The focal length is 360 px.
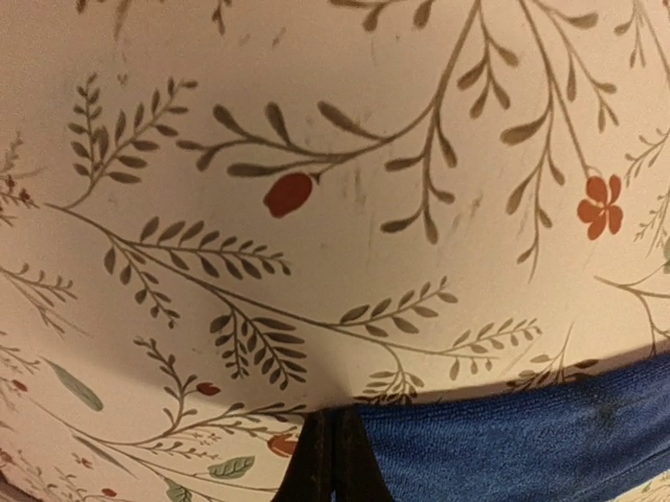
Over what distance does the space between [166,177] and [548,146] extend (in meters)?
0.085

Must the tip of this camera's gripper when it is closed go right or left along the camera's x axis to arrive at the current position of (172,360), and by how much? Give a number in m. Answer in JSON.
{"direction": "left", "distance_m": 0.044}

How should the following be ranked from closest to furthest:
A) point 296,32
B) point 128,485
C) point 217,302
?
point 296,32 → point 217,302 → point 128,485

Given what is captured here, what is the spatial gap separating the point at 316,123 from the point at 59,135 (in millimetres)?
62

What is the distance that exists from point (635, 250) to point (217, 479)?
16.2cm

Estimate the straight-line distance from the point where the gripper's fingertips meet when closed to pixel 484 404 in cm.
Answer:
4.6

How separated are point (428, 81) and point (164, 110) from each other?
5.4cm

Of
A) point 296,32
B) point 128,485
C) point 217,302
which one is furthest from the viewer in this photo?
point 128,485

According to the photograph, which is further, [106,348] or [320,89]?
[106,348]

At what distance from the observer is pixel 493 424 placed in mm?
95

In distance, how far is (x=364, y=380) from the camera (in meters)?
0.091

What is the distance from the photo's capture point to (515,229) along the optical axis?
0.251 ft

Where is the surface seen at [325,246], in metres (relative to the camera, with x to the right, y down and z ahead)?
(-0.001, 0.000, 0.077)

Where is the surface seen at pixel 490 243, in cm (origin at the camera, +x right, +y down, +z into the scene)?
(3.7, -0.1, 7.7)

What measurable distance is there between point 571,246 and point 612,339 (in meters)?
0.047

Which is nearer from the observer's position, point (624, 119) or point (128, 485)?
point (624, 119)

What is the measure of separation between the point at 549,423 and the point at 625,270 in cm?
5.7

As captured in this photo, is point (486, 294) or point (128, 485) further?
point (128, 485)

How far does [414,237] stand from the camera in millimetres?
76

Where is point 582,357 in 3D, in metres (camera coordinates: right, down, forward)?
(0.082, 0.036, 0.093)

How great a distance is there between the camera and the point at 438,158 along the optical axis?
0.070m

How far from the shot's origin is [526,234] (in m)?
0.077

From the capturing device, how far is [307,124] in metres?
0.067

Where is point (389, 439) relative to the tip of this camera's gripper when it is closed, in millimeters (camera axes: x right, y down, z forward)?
(17, 6, 2)

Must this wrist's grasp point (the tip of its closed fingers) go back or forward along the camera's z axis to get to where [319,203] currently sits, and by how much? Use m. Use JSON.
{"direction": "back", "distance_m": 0.020}

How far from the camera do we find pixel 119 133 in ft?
0.216

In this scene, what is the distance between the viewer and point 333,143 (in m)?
0.069
